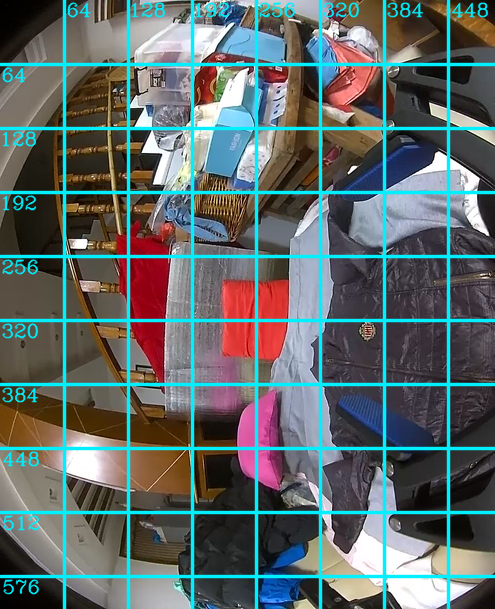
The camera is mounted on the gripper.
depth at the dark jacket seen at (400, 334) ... 0.42 m.
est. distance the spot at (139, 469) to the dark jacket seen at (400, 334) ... 1.36 m.
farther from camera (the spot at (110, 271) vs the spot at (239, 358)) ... The spot at (110, 271).
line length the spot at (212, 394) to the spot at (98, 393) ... 3.81 m.
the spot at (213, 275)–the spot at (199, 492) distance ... 1.26 m.
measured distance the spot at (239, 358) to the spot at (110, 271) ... 3.34 m.
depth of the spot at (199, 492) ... 0.94 m.
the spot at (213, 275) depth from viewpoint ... 1.26 m.
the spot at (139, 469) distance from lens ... 0.88 m.
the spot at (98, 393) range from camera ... 3.34 m.
